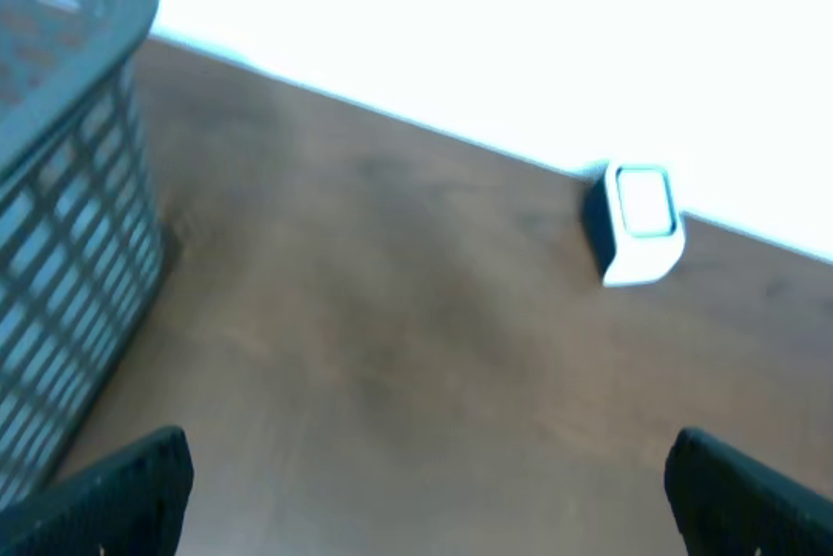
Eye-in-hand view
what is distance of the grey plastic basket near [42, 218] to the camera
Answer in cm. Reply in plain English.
From the lens, the grey plastic basket is about 24.4 cm away.

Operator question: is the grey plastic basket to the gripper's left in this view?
Yes.

